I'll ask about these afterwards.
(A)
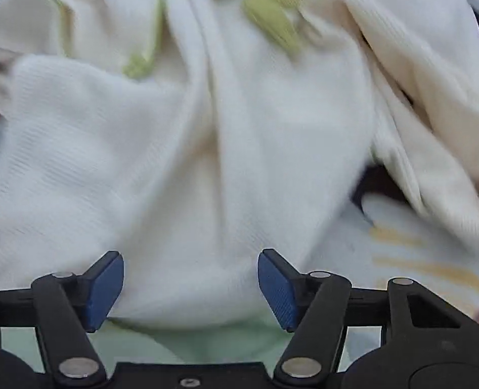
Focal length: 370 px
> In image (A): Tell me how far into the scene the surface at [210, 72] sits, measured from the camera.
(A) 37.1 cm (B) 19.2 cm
(B) 19.2 cm
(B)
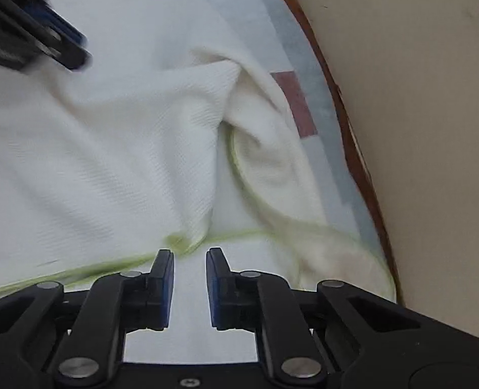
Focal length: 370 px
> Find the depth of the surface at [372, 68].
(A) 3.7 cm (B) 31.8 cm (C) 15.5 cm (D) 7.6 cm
(B) 31.8 cm
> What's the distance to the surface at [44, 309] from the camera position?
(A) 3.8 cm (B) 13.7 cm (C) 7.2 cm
(C) 7.2 cm
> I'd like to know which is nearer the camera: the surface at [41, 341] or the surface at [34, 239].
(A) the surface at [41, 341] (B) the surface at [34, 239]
(A) the surface at [41, 341]
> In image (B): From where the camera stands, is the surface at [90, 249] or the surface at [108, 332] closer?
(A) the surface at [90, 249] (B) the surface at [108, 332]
(B) the surface at [108, 332]
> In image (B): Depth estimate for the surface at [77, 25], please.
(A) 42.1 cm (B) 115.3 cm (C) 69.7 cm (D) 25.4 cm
(D) 25.4 cm
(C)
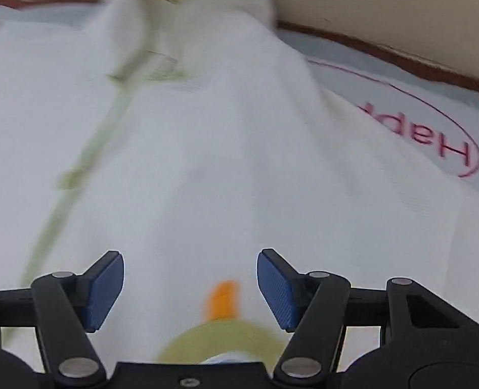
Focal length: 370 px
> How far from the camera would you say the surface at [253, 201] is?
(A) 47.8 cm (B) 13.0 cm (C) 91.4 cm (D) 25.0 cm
(D) 25.0 cm
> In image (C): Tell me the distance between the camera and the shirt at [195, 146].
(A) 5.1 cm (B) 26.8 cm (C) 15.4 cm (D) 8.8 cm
(B) 26.8 cm
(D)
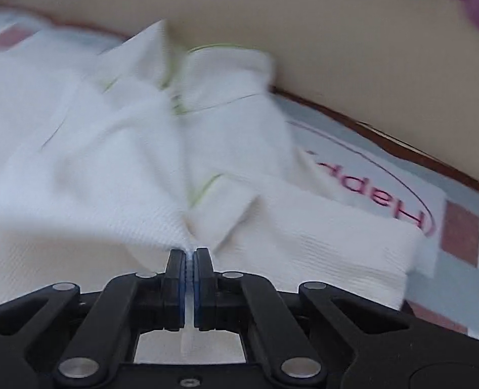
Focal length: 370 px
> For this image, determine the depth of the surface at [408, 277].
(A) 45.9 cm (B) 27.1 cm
(B) 27.1 cm
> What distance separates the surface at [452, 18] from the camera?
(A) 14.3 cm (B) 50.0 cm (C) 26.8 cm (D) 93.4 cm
(C) 26.8 cm
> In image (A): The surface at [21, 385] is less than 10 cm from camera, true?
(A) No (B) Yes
(B) Yes
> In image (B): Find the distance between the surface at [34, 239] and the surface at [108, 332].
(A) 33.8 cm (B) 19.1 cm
(B) 19.1 cm
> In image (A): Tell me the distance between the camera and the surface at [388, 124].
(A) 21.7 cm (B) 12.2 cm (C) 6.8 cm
(A) 21.7 cm
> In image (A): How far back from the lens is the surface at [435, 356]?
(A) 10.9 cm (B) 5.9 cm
(B) 5.9 cm
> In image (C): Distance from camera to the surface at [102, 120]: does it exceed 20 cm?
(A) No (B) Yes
(B) Yes
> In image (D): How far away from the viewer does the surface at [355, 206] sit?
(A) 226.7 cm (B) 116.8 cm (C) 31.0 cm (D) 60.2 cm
(C) 31.0 cm
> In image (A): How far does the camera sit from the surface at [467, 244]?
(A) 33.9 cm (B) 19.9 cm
(B) 19.9 cm
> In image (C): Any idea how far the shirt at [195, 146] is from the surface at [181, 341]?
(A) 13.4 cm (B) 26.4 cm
(A) 13.4 cm
